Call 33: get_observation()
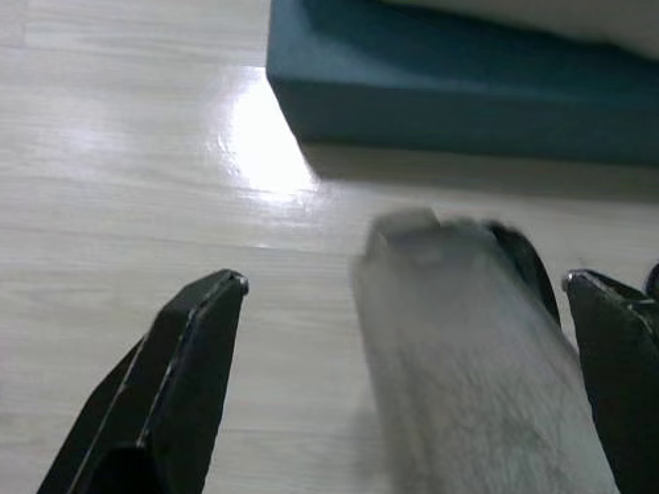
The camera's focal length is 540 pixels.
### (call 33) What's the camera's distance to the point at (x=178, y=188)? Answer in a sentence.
The camera is separated from the point at (x=178, y=188) by 57.8 centimeters.

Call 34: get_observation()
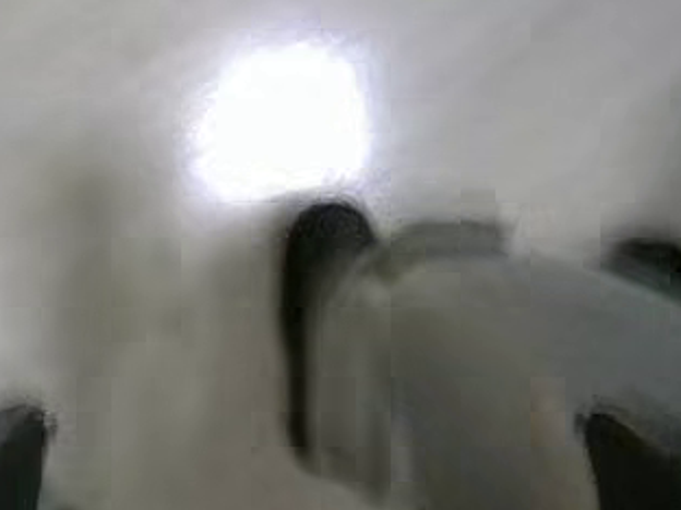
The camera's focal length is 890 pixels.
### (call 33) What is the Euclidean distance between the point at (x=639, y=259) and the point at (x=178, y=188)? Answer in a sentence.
From the point at (x=639, y=259) to the point at (x=178, y=188) it is 51.1 centimeters.

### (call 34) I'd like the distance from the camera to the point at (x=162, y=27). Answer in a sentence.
The z-distance from the camera to the point at (x=162, y=27) is 58.1 centimeters.

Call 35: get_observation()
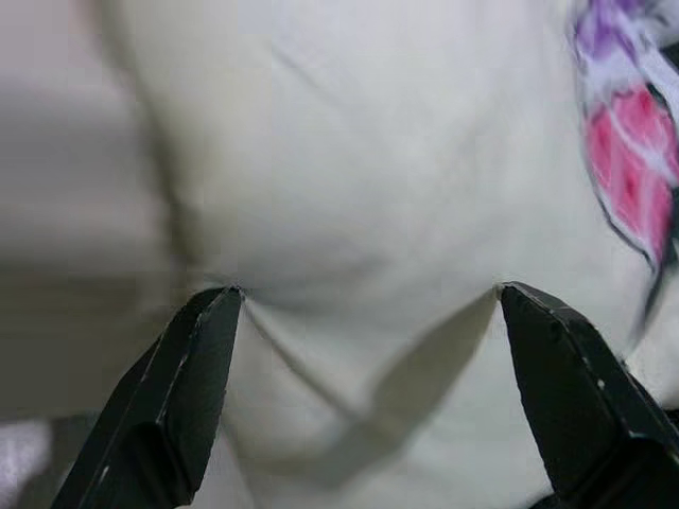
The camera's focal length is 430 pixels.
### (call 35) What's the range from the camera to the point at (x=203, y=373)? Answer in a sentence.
In camera coordinates, the point at (x=203, y=373) has a depth of 8.2 centimeters.

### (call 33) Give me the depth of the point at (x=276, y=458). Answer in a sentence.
The distance between the camera and the point at (x=276, y=458) comes out to 55.3 centimeters.

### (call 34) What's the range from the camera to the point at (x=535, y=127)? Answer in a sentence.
The z-distance from the camera to the point at (x=535, y=127) is 62.3 centimeters.

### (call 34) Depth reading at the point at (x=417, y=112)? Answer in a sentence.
The point at (x=417, y=112) has a depth from the camera of 61.0 centimeters.

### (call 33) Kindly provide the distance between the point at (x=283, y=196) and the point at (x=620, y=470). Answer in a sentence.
The segment joining the point at (x=283, y=196) and the point at (x=620, y=470) has a length of 50.4 centimeters.

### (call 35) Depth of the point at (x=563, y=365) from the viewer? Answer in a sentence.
From the lens, the point at (x=563, y=365) is about 8.1 centimeters away.

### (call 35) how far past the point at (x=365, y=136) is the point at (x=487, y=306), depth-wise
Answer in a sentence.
The depth of the point at (x=487, y=306) exceeds that of the point at (x=365, y=136) by 3.2 centimeters.

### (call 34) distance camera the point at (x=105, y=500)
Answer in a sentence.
The range from the camera to the point at (x=105, y=500) is 60.9 centimeters.

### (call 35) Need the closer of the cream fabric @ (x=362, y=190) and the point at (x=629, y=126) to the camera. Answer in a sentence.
Of the two, the cream fabric @ (x=362, y=190) and the point at (x=629, y=126), the one nearest the camera is the cream fabric @ (x=362, y=190).

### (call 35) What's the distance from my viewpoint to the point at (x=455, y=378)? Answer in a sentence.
The image puts the point at (x=455, y=378) at a depth of 12.6 centimeters.

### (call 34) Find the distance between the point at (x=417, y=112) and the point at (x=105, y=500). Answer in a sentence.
Going straight from the point at (x=417, y=112) to the point at (x=105, y=500) covers 34.5 centimeters.

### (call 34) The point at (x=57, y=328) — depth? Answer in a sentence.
The camera is separated from the point at (x=57, y=328) by 59.1 centimeters.

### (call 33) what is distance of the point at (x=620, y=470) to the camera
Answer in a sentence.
The image puts the point at (x=620, y=470) at a depth of 8.6 centimeters.

